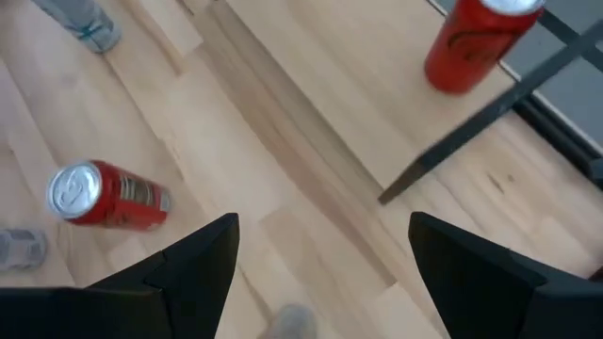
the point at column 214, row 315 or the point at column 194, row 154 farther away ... The point at column 194, row 154.
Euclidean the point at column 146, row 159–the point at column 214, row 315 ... 0.385m.
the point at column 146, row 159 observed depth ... 0.415m.
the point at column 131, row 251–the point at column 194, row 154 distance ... 0.146m.
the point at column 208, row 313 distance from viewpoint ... 0.077m.
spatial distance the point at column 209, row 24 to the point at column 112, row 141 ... 0.223m.
